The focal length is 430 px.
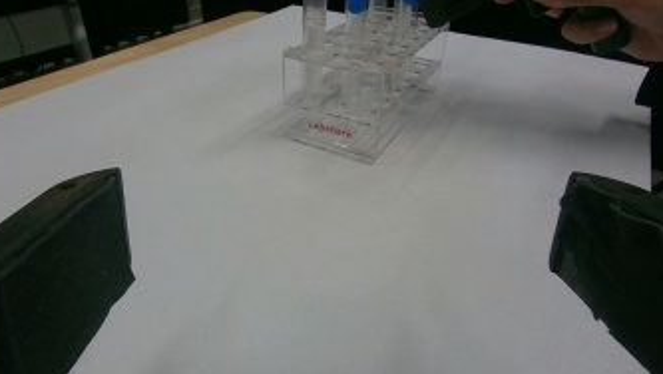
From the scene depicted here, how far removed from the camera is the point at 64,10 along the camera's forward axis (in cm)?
153.9

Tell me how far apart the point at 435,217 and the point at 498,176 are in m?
0.073

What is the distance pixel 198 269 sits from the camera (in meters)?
0.233

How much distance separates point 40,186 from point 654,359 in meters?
0.330

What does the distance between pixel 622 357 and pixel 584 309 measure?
0.026m

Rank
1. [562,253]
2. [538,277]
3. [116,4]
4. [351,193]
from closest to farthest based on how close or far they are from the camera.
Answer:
[562,253], [538,277], [351,193], [116,4]

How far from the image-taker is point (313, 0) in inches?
11.38

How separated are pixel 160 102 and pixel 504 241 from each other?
316mm

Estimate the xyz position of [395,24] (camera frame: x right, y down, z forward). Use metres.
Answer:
(0.056, -0.144, 0.382)

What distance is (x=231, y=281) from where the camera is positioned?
0.228m

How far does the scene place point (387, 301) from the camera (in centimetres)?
22.3

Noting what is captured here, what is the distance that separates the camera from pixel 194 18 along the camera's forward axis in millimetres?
2672

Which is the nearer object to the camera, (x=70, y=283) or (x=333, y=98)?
(x=70, y=283)

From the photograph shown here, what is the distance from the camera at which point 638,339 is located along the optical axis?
0.248 feet

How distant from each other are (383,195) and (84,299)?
0.237 m

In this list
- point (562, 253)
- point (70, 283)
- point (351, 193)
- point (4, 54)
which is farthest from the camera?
point (4, 54)

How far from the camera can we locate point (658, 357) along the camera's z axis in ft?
0.237

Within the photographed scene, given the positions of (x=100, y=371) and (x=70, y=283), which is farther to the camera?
(x=100, y=371)

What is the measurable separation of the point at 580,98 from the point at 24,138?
19.92 inches

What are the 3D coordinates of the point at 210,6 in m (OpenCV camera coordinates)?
(-0.442, -0.657, 1.519)

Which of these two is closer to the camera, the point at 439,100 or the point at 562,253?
the point at 562,253

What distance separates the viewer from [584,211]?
8.4cm

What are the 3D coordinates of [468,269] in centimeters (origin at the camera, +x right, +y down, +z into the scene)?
(7.4, 4.5, 24.3)
